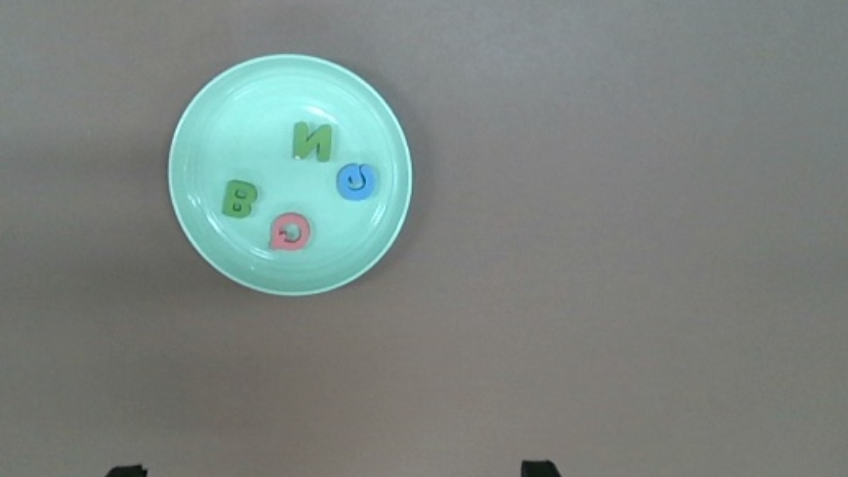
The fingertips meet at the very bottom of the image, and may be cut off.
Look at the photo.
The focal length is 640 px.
[request] Distance from the jaw tips to the green letter near (309,141) along the approach axis?
[a] 1.043 m
[b] 0.630 m
[c] 0.380 m
[reply] c
[request] Could you tell me the side and height adjustment to line the gripper up with the green letter near (309,141)?
[a] 0.041 m right / 0.101 m down
[b] 0.041 m right / 0.101 m up
[c] 0.041 m left / 0.101 m down
[d] 0.041 m left / 0.101 m up
[reply] d
